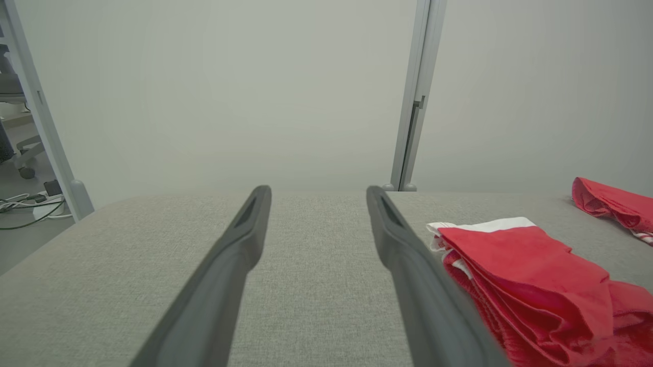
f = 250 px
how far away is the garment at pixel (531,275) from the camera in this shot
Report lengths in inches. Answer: 8.2in.
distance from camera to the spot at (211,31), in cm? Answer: 60.1cm.
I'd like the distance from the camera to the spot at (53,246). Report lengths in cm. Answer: 32.0cm.
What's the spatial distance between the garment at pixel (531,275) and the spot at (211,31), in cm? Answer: 74.3cm.
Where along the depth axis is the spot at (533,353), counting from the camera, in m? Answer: 0.163m.
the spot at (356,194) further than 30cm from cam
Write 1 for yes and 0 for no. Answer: 1
